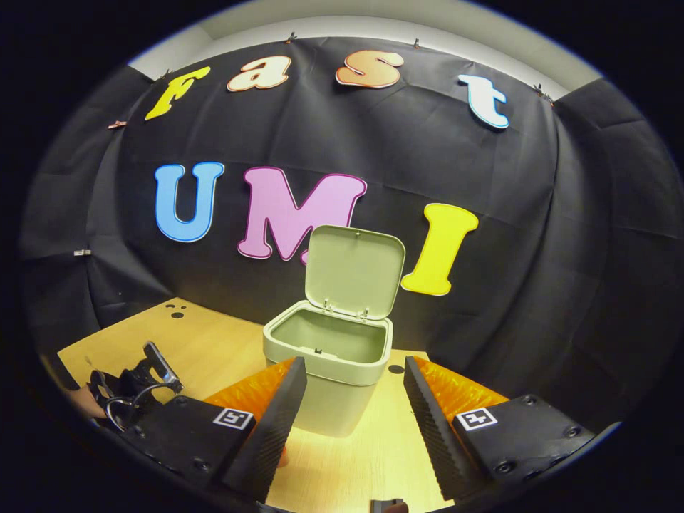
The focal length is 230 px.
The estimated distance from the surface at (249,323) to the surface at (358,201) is 63.9 centimeters.
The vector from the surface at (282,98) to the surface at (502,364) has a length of 122.6 centimeters.
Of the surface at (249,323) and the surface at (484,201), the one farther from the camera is the surface at (249,323).
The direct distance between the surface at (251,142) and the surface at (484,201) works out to 68.3 centimeters.
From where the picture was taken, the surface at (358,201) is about 56.9 centimeters away.
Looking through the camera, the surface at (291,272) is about 65.6 centimeters away.
